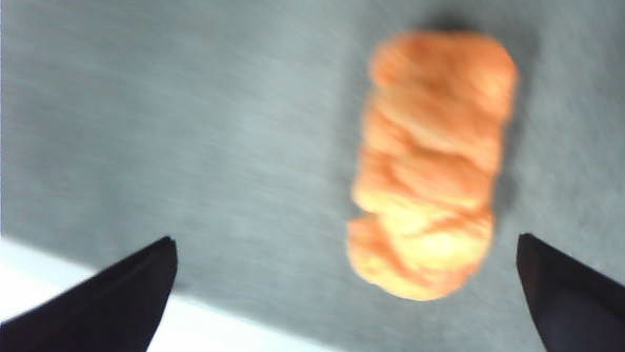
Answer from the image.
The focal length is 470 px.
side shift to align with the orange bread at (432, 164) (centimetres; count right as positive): 3.3
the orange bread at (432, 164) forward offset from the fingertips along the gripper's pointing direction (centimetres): 6.3
